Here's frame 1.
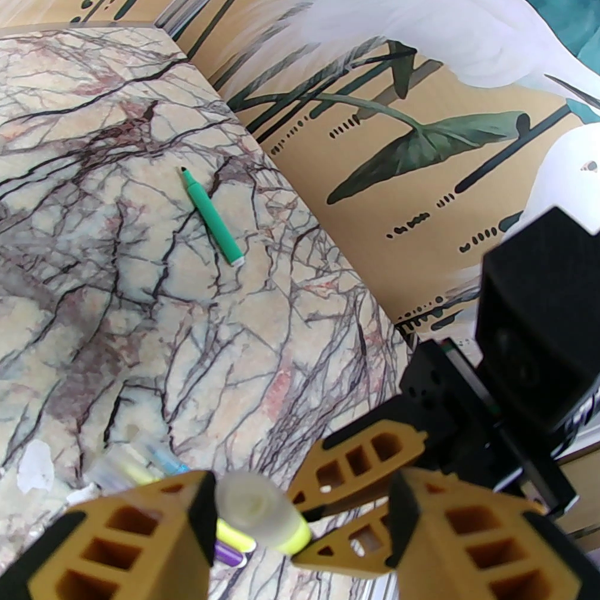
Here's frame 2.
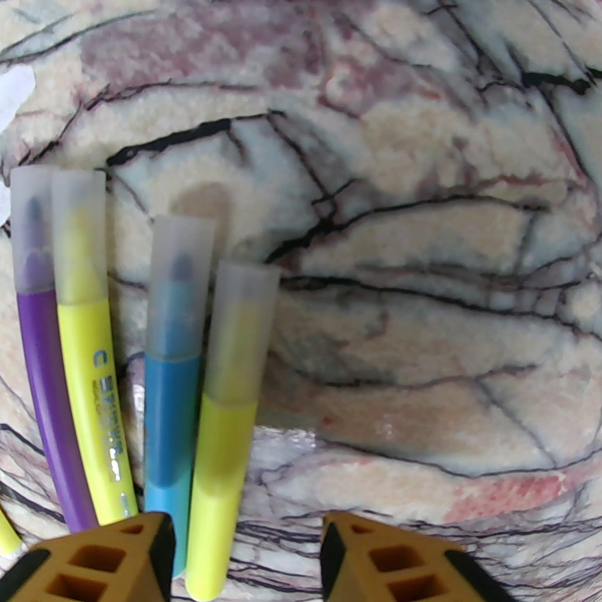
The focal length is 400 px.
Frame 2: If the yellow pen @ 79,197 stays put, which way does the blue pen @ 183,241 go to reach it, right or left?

left

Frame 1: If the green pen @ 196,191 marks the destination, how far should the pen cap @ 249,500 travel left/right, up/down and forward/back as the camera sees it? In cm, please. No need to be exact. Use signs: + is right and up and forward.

[-10, 15, 30]

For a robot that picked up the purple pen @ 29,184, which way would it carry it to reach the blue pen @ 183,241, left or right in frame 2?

right

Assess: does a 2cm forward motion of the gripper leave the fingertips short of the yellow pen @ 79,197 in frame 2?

yes

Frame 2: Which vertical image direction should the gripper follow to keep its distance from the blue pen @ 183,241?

down

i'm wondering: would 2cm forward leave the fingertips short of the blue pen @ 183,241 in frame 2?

yes

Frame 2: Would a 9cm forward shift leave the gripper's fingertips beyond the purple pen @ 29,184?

yes

